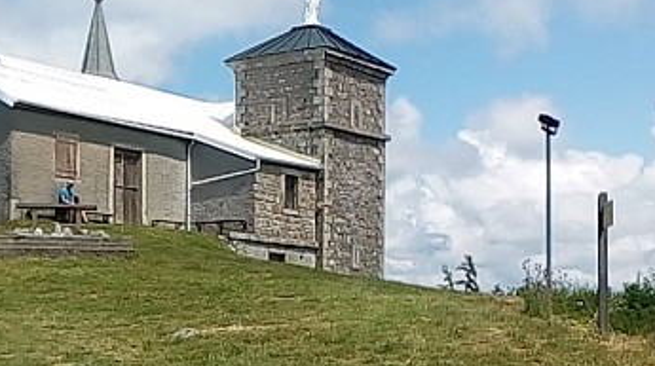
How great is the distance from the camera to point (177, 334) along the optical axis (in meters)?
10.6

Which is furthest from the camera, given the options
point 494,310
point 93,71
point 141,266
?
point 93,71

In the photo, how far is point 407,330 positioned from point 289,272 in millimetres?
9462

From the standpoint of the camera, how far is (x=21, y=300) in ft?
46.9

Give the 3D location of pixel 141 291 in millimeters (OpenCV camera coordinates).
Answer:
(-2138, 1242, 15054)

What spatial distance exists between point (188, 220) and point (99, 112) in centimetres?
307

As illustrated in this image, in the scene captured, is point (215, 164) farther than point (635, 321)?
Yes

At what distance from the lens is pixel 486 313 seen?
464 inches

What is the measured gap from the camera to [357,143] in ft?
104

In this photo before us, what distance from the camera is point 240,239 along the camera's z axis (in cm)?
2623

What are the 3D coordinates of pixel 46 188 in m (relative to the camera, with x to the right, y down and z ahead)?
(-5.41, 0.11, 25.36)

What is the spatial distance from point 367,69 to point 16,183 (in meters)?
10.4

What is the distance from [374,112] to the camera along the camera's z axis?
107ft

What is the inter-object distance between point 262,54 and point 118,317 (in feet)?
64.3

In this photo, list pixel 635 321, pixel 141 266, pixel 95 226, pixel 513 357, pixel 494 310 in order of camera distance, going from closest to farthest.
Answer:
pixel 513 357, pixel 635 321, pixel 494 310, pixel 141 266, pixel 95 226

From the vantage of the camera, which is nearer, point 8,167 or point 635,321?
point 635,321

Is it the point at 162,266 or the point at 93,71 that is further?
the point at 93,71

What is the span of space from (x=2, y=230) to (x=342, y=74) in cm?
1102

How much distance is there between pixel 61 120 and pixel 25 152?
43.4 inches

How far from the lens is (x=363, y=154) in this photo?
31810 mm

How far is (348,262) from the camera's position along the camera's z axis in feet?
102

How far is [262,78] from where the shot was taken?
103ft

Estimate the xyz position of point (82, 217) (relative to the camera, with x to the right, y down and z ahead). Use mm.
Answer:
(-4544, 635, 24400)
